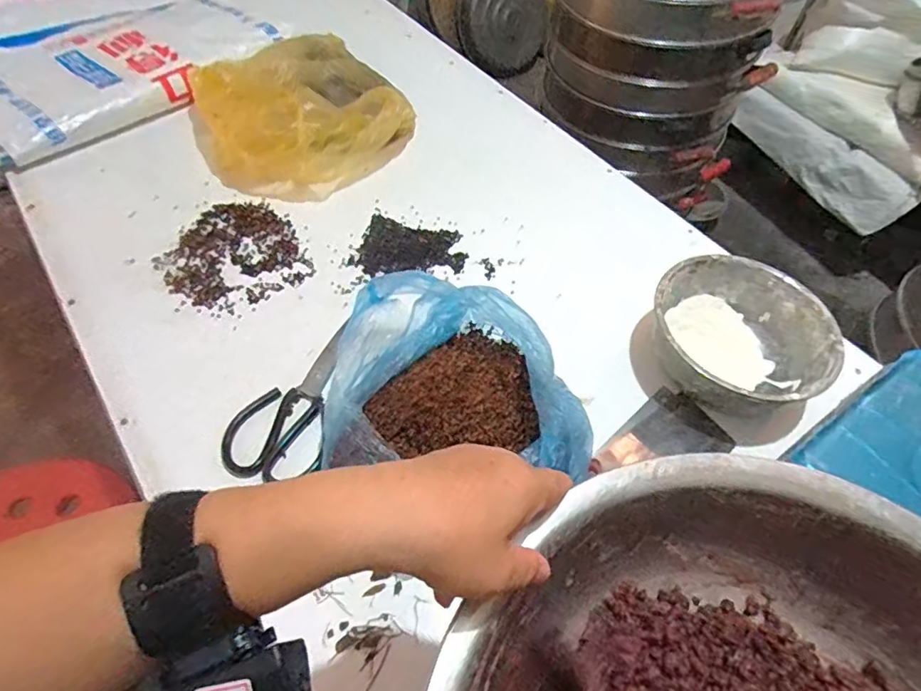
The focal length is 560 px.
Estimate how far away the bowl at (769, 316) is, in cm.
66.2
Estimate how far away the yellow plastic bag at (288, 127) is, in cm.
87.9
